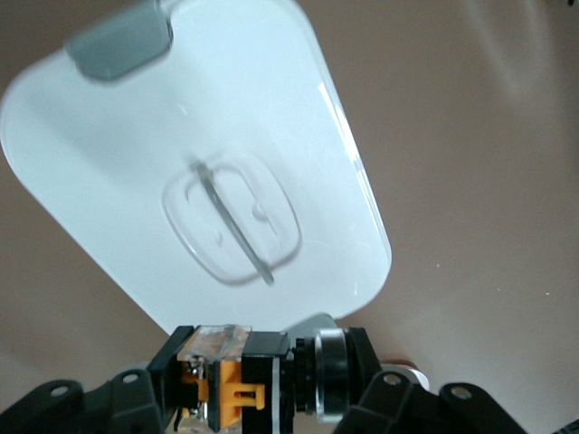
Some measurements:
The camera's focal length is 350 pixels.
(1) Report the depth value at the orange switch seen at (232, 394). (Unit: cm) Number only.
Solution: 12
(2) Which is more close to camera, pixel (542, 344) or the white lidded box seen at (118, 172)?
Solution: white lidded box seen at (118, 172)
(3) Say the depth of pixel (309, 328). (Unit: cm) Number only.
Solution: 37
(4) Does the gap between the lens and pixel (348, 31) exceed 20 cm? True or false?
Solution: true
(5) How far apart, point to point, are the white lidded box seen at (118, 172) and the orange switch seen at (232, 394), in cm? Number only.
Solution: 20
